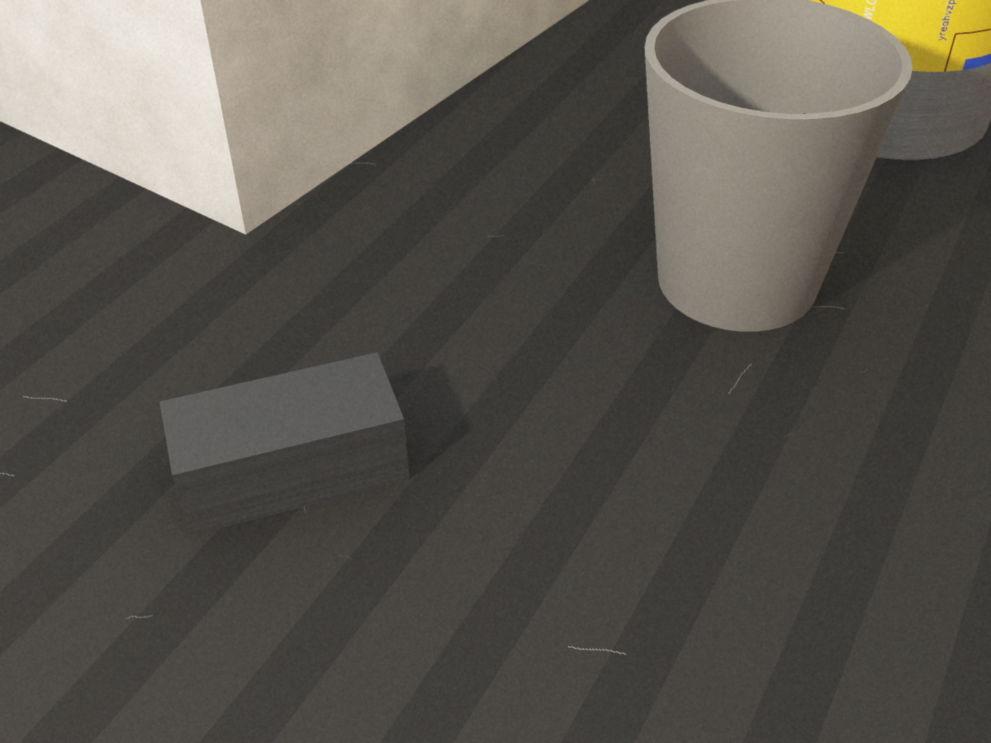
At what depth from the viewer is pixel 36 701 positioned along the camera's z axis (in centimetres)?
28.5

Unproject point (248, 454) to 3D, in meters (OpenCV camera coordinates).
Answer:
(-0.068, 0.023, 0.312)

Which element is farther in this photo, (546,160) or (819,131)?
(546,160)

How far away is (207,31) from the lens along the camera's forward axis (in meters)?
0.377

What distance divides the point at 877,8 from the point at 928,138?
0.200 ft

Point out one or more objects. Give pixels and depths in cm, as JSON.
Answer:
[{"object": "block", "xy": [284, 442], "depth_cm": 31.5}]

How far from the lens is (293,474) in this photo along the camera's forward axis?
32.1 cm

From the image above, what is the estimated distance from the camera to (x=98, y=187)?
45.7 centimetres

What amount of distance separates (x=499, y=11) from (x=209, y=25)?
0.586 ft

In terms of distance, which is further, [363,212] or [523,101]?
[523,101]

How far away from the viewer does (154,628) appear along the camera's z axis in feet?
0.986

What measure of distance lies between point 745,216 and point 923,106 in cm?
15.1

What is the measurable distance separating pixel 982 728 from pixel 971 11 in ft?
0.901

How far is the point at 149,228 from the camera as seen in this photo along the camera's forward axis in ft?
1.431

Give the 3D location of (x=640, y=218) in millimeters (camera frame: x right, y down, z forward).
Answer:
(57, -60, 438)

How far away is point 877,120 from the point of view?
1.080 feet

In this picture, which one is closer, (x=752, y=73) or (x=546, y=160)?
(x=752, y=73)

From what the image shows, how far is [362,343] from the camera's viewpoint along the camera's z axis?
38.5 centimetres
